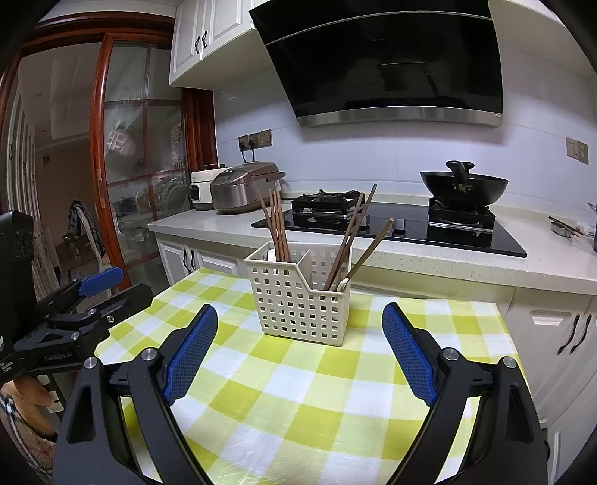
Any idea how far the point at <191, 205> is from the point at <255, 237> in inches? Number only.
43.5
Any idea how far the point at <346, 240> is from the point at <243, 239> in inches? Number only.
15.5
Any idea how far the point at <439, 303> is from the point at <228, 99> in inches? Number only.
61.6
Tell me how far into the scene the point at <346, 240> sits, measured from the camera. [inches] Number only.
13.9
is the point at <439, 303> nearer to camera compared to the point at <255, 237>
yep
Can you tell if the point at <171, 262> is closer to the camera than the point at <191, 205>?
yep
